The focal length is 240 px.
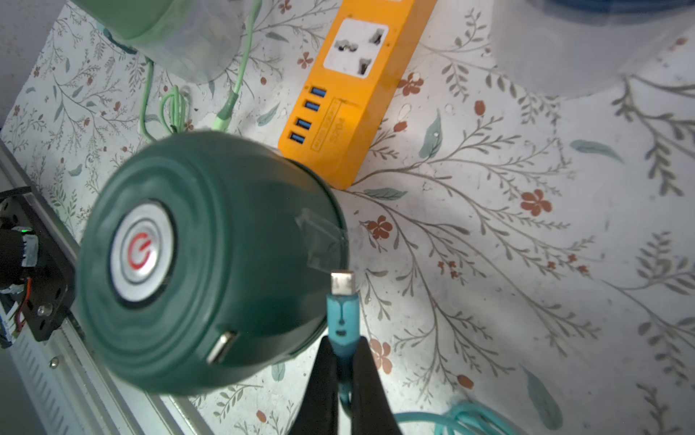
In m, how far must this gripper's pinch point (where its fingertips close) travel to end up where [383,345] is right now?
0.065

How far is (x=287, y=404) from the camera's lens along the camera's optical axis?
0.165m

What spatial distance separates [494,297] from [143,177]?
169 millimetres

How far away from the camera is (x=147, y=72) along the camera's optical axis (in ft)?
0.914

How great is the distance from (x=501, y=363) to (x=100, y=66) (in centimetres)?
51.0

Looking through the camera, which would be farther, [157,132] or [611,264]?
[157,132]

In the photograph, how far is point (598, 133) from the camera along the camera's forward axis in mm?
132

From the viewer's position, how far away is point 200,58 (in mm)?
214

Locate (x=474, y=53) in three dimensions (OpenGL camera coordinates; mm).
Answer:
(86, 98, -160)

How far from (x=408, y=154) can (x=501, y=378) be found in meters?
0.131

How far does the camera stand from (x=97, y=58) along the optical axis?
0.321 m

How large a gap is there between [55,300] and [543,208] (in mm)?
431

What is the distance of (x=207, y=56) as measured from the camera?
21.6 centimetres

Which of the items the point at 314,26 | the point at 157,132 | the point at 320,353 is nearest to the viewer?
the point at 320,353

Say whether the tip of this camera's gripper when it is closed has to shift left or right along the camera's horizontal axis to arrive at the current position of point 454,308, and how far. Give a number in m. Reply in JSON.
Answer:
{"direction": "right", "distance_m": 0.064}

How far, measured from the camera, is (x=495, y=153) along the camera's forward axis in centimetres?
14.7

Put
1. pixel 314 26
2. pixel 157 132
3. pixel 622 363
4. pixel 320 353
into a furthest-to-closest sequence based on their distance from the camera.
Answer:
pixel 157 132 > pixel 314 26 > pixel 622 363 > pixel 320 353

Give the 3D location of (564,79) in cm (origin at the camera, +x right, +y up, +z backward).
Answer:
(12.8, 7.3, -14.1)

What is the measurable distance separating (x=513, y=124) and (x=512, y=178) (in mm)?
31

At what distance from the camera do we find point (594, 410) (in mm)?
116

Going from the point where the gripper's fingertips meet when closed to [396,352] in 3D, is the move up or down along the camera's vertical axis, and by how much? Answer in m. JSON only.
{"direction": "down", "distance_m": 0.028}

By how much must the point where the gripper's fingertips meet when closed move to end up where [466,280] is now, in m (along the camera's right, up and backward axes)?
(0.071, 0.014, -0.046)

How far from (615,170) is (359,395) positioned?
165mm

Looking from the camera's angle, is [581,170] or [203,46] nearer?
[581,170]

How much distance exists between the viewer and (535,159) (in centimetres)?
14.0

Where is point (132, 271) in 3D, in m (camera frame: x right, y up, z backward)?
(-0.067, -0.017, -0.077)

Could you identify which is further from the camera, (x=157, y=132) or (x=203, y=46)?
(x=157, y=132)
